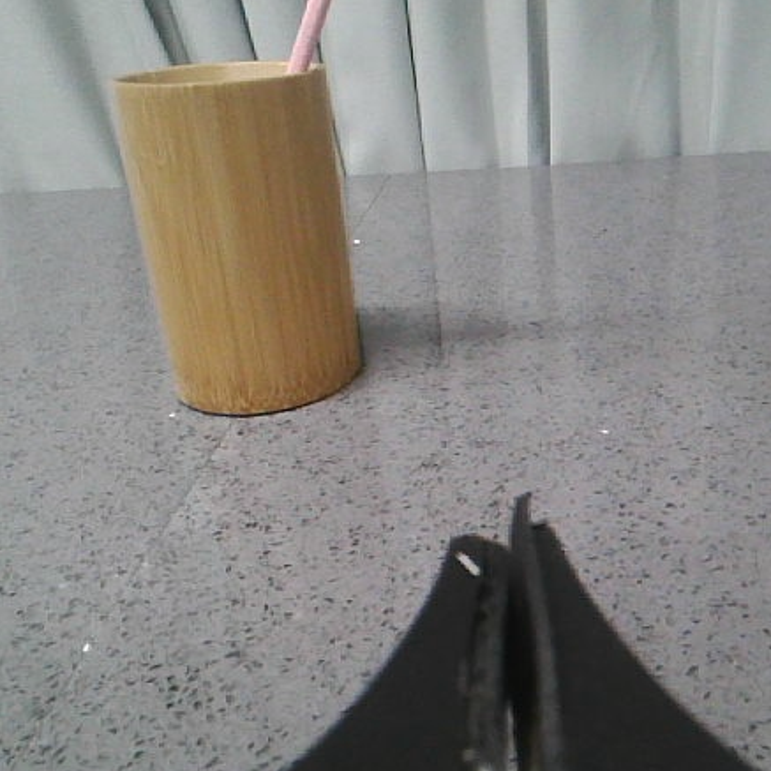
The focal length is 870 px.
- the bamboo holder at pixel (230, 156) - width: 7.6 centimetres
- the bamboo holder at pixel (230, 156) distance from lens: 31.1 centimetres
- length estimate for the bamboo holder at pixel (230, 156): 15.0 centimetres
